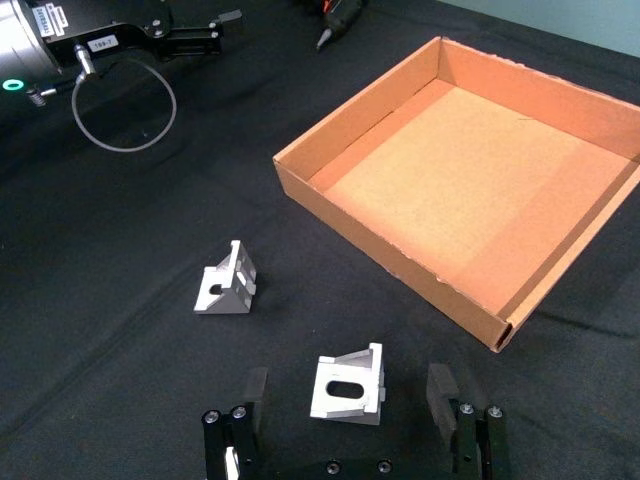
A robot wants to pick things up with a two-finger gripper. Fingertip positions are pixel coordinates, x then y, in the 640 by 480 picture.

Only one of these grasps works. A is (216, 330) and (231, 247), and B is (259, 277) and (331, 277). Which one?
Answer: A

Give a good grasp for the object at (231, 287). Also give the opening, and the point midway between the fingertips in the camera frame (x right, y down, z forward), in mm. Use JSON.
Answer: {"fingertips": [[197, 286], [266, 285]], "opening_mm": 50, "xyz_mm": [-60, 31, 271]}

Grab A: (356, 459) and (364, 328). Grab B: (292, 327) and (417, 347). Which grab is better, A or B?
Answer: A

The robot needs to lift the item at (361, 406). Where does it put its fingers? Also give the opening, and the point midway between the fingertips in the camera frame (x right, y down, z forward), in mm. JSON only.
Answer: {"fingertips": [[297, 386], [399, 392]], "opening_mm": 58, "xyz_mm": [16, 84, 222]}

